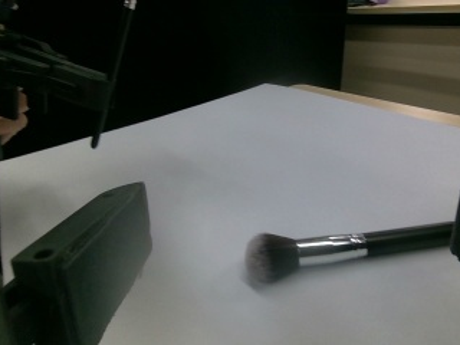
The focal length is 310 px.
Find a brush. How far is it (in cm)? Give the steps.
Position in the image: (279, 255)
Edge pixels: (245, 259), (428, 247)
Size in pixels = √((428 - 245)² + (259 - 247)²) = 183 px
Real size ≈ 13.4 cm
Depth = focal length · real size / size in pixels = 310 · 13.4 / 183 = 22.7 cm
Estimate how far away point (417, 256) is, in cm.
22.9
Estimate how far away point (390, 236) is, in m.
0.229
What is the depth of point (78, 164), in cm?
41.8
